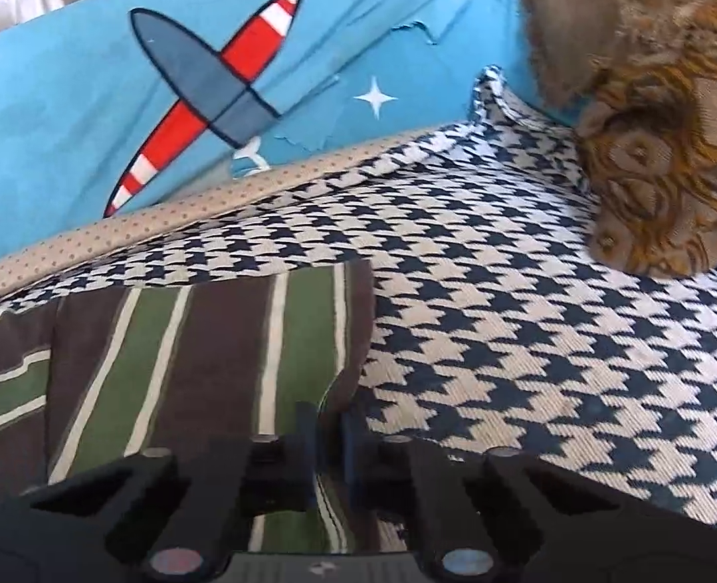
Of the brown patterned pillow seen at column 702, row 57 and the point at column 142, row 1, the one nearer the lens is the brown patterned pillow seen at column 702, row 57.
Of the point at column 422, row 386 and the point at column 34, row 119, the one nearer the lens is the point at column 422, row 386.
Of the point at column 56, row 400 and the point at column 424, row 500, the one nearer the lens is the point at column 424, row 500.
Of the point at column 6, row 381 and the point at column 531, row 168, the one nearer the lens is the point at column 6, row 381.
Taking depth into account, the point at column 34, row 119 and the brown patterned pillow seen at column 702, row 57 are 0.368 m apart.
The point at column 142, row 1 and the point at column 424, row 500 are 0.338 m apart.
